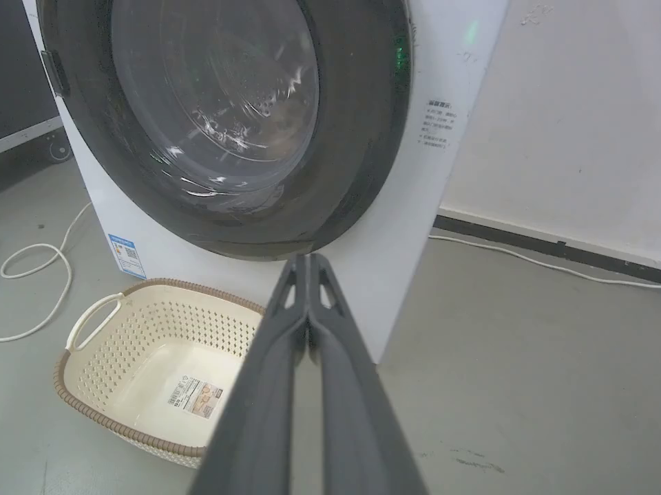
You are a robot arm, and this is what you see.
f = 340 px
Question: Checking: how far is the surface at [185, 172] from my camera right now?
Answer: 0.504 m

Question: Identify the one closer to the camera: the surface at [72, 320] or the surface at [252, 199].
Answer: The surface at [252, 199]

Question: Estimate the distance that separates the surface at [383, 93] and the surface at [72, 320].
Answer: 0.749 m

